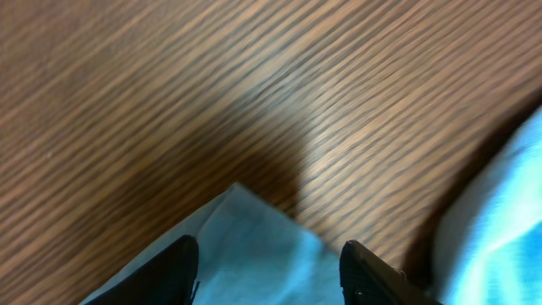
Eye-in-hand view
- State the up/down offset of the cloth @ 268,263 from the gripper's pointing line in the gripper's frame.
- down: 1.7 cm
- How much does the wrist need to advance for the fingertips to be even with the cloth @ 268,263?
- 0.9 cm
